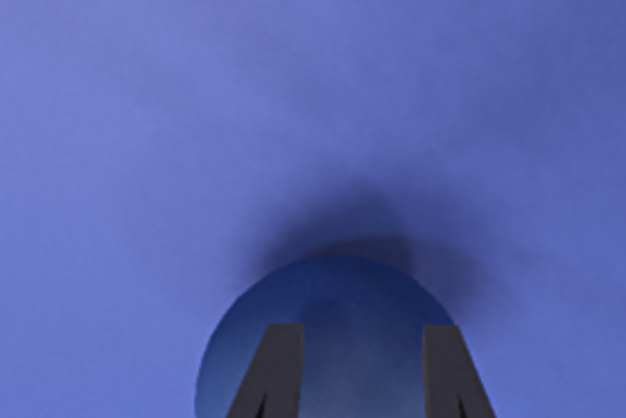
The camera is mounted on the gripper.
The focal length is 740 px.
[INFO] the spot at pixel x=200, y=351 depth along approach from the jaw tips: 2.9 centimeters
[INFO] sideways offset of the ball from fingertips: left: 0.3 centimeters
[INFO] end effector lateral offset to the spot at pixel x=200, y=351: left: 3.2 centimeters
